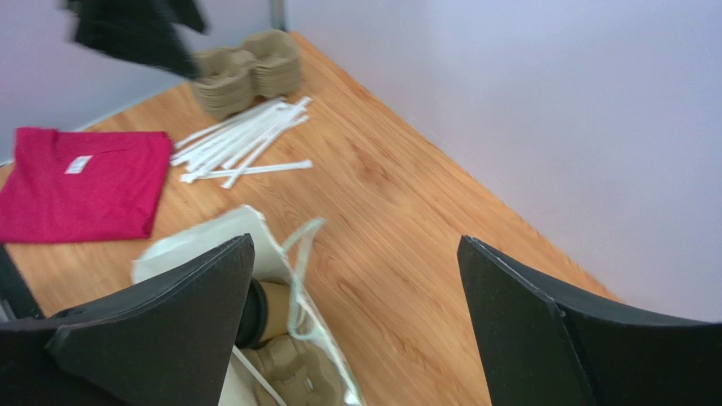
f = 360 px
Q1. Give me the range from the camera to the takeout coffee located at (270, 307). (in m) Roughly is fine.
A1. 0.45m.

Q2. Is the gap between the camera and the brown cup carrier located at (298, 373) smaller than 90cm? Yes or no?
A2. Yes.

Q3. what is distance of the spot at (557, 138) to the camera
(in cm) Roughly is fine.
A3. 55cm.

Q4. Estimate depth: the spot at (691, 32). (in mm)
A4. 369mm.

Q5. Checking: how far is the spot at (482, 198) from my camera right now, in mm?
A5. 710mm.

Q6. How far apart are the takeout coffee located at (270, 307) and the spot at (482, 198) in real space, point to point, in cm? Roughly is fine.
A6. 46cm.

